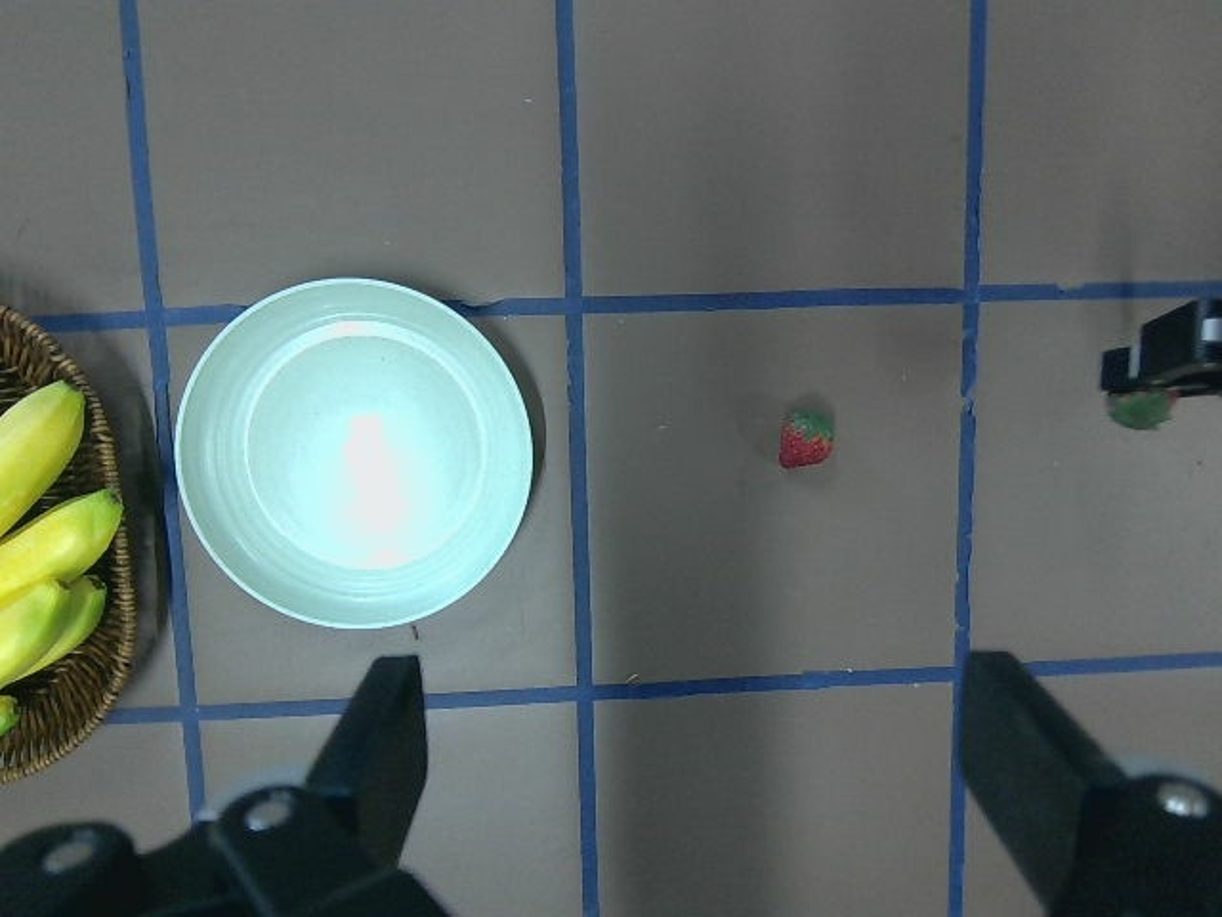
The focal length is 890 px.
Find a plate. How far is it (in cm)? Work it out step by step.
Location: (354, 428)
Endpoints: (176, 453), (531, 453)
Apparent size = 531 - 176 = 355 px
Real size ~ 19.4 cm
Depth = focal length * real size / apparent size = 890 * 19.4 / 355 = 48.6 cm
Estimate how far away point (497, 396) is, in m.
0.51
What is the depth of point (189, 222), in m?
0.50
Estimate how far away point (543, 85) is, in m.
0.50
